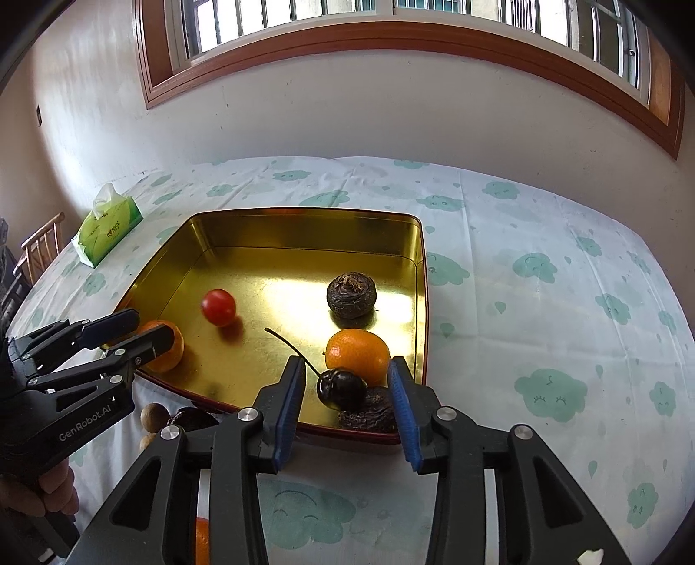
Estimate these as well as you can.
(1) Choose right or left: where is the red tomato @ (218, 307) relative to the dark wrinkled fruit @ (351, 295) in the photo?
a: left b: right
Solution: a
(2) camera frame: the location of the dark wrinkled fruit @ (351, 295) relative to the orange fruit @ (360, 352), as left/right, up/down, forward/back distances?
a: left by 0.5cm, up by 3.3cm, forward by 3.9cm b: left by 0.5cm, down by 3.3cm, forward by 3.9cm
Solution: a
